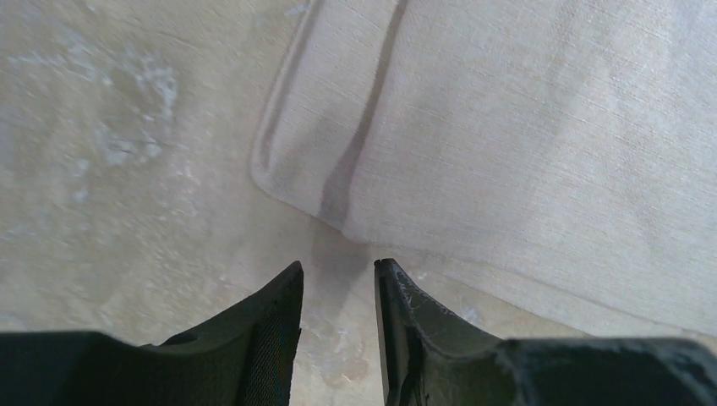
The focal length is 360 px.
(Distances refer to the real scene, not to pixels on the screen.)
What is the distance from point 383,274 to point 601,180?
0.359ft

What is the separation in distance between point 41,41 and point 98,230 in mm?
72

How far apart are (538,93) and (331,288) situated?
122 mm

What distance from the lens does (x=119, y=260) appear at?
0.508 ft

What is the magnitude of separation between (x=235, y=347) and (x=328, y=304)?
0.104 meters

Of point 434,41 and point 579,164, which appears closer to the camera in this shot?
point 434,41

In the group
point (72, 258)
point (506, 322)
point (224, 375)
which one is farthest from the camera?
point (506, 322)

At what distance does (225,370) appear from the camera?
2.39 inches

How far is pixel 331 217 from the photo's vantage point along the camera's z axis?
0.515ft

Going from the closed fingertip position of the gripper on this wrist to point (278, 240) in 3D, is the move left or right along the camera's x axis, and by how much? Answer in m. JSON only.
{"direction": "left", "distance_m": 0.029}

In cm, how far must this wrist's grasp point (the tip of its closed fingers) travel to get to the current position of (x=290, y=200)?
3.6

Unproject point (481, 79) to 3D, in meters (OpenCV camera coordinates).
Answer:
(0.047, -0.050, 0.143)

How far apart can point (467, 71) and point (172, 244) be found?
0.141 metres

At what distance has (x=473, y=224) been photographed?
163 mm

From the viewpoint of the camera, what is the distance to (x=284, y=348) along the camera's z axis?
10.6 centimetres

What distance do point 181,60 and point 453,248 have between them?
0.442ft

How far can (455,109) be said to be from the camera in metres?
0.146

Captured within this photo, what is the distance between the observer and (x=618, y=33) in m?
0.140

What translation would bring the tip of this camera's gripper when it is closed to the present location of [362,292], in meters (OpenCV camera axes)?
(0.007, 0.015, 0.022)

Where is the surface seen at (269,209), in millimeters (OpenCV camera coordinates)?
(-40, 1, 153)

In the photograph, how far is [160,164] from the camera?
0.143 metres

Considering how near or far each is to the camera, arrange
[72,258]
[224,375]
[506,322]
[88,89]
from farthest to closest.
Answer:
[506,322], [72,258], [88,89], [224,375]

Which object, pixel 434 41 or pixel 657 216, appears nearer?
pixel 434 41

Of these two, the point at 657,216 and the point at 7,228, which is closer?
the point at 7,228

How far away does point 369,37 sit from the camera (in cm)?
13.5

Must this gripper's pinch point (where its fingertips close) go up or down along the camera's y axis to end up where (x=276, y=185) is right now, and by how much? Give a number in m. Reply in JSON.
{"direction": "up", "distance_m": 0.034}

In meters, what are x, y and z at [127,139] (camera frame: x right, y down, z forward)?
(-0.092, -0.026, 0.139)
